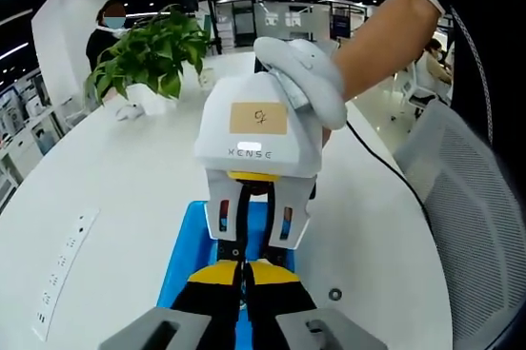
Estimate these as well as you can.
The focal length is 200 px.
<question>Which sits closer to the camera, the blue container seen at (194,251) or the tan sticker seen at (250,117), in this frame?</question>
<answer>tan sticker</answer>
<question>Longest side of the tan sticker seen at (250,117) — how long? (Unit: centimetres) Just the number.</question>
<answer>2.5</answer>
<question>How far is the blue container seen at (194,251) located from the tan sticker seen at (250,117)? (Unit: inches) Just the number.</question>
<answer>7.6</answer>
